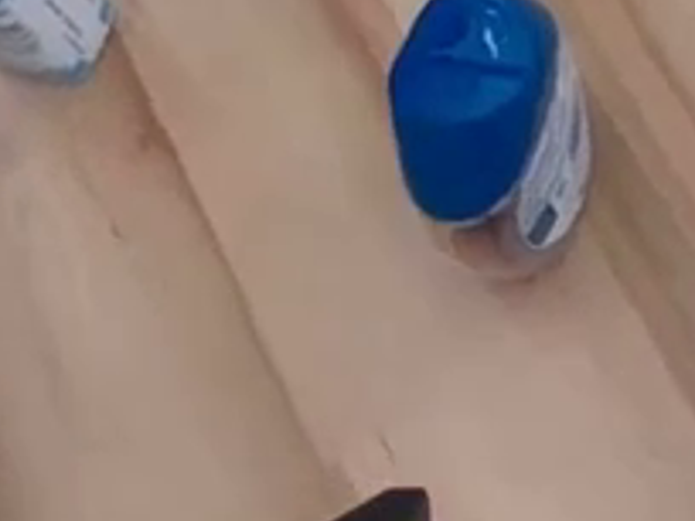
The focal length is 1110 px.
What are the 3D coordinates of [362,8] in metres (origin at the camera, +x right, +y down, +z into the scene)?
(0.008, -0.092, 0.426)

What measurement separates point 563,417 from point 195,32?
20.7 centimetres

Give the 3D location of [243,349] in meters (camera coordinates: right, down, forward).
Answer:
(-0.033, 0.031, 0.393)

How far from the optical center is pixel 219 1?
17.66 inches

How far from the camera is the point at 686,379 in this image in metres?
0.336

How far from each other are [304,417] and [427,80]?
0.433 ft

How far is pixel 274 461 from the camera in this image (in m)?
0.374

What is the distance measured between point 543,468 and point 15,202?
22.3 centimetres

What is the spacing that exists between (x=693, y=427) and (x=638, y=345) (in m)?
0.032

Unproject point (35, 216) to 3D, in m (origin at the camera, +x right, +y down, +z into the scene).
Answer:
(-0.109, -0.015, 0.441)

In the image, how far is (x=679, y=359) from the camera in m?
0.339

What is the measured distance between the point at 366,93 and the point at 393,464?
0.445ft

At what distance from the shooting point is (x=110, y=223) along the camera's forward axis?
0.429 m

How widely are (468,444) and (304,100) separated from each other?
143 mm

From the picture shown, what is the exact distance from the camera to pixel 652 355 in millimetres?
342

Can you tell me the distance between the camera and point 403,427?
363mm

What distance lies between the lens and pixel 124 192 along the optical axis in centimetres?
43.2

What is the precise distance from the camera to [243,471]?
37.7cm
